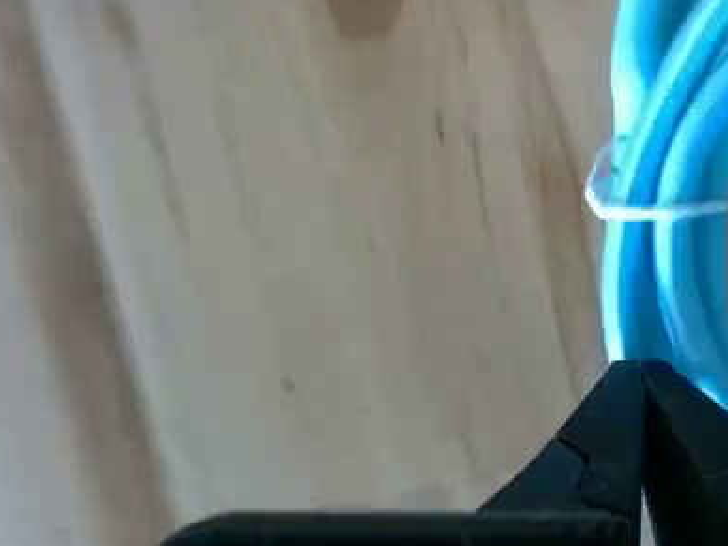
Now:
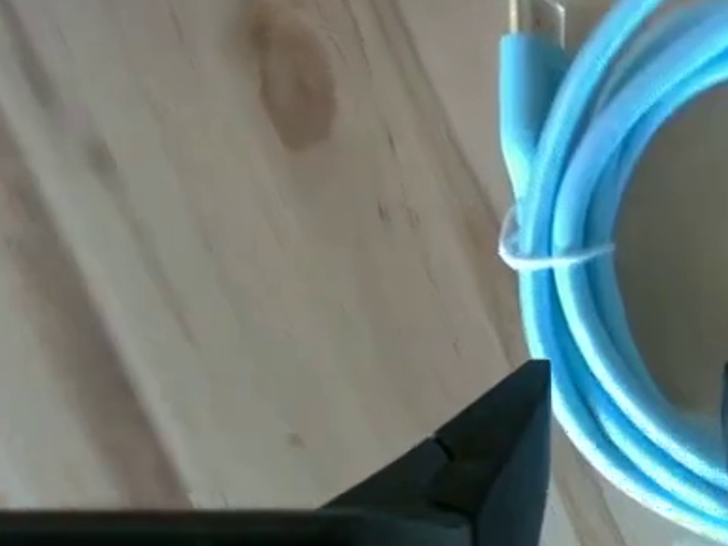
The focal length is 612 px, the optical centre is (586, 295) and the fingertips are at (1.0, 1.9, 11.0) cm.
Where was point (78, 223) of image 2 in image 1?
[79, 93]
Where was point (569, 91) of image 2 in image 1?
[707, 10]
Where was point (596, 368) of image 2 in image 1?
[682, 350]
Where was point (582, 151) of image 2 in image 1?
[713, 84]
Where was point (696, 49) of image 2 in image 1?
out of view
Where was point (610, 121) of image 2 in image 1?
out of view
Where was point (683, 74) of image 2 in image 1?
out of view
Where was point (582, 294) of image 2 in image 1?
[683, 258]
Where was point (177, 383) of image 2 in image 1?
[157, 291]
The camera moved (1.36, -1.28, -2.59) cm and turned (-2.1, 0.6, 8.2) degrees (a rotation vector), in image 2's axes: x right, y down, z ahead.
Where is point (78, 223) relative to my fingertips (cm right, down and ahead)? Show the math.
Same point in image 1: (79, 93)
Lens distortion: small
Without the rotation = (79, 93) rotated by (2.1, -0.6, -8.2) degrees = (37, 143)
Disparity in y = 143 − 223 = -80 px
Pixels from centre = 143 − 295 = -152 px
Depth = (focal length × move down − pixels from centre × move ahead) / disparity = (612 × (-1.28) − (-152) × (-2.59)) / (-80) = (-783.36 − 393.68) / (-80) = -1177.04 / (-80) = 14.7 cm
Right of the camera ≈ -12.4 cm
Down from the camera ≈ -1.8 cm
Offset = (right, down, depth) − fingertips = (-12.4, -1.8, 14.7) − (1.0, 1.9, 11.0) = (-13.4, -3.7, 3.7) cm
If I closed now, would that point be between the fingertips? no
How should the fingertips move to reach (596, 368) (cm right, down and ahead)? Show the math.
Same point in image 1: (682, 350)
Lens distortion: small
Without the rotation = (682, 350) rotated by (2.1, -0.6, -8.2) degrees = (680, 314)
Disparity in x = 680 − 596 = 84 px
Pixels from centre = 680 − 586 = 94 px
Depth = (focal length × move right − pixels from centre × move ahead) / disparity = (612 × 1.36 − 94 × (-2.59)) / 84 = (832.32 − (-243.46)) / 84 = 1075.78 / 84 = 12.8 cm
Right of the camera = (x − centre x) × depth / focal length = (596 − 586) × 12.8 / 612 = 0.2 cm
Down from the camera = (y − centre y) × depth / focal length = (368 − 295) × 12.8 / 612 = 1.5 cm
Offset = (right, down, depth) − fingertips = (0.2, 1.5, 12.8) − (1.0, 1.9, 11.0) = (-0.8, -0.4, 1.8) cm
If I closed now, would that point be between the fingertips? no
